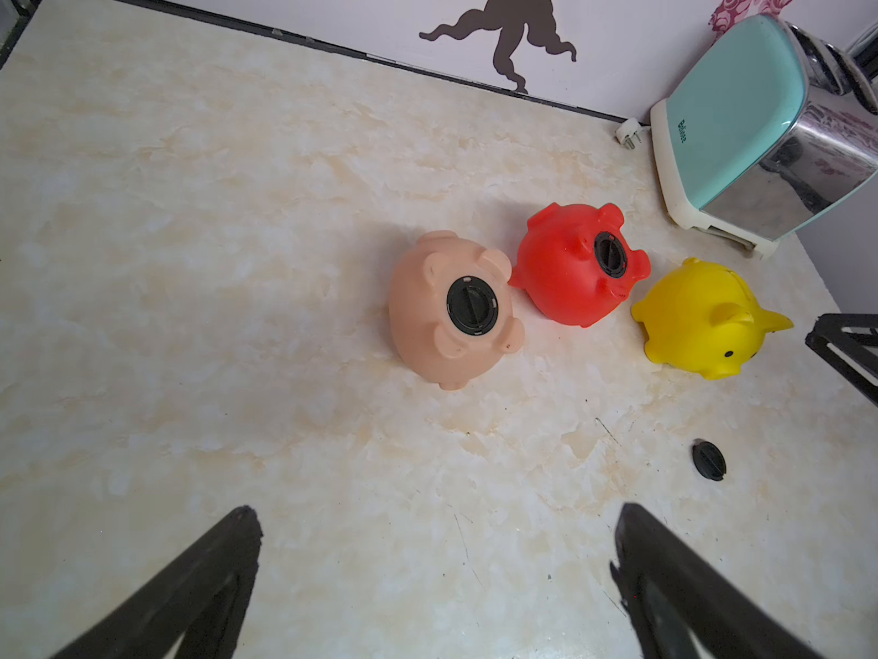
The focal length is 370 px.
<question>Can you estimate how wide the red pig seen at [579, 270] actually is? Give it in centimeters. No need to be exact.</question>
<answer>Around 11 cm, I'd say.</answer>
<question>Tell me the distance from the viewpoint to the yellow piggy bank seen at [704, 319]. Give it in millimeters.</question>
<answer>That's 371 mm.</answer>
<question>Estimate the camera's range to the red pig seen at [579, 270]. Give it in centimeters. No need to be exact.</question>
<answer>34 cm.</answer>
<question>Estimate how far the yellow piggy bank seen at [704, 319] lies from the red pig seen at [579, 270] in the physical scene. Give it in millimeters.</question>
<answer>approx 148 mm</answer>
